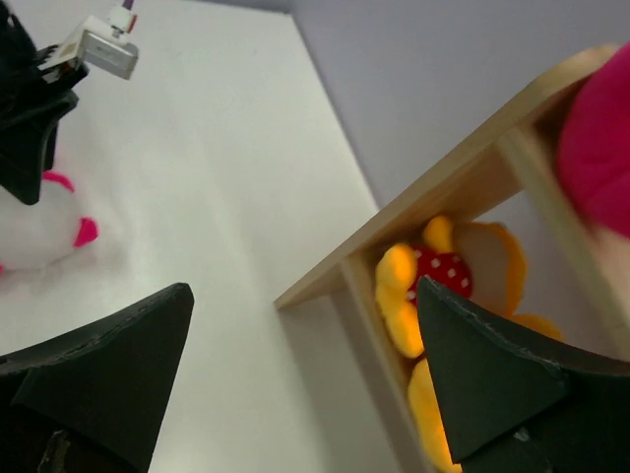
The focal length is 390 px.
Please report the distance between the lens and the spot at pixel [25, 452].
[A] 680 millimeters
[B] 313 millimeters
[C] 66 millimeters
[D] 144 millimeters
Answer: [C]
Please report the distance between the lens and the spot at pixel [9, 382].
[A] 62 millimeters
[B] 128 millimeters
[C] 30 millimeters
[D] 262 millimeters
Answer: [A]
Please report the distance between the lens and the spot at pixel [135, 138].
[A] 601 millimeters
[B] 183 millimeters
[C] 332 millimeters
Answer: [A]
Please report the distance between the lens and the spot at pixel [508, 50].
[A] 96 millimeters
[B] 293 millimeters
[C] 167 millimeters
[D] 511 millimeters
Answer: [D]
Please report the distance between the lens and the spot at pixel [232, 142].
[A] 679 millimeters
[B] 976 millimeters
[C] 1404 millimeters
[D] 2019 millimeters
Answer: [A]
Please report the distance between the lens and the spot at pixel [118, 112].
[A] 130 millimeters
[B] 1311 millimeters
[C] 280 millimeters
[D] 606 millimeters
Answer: [D]
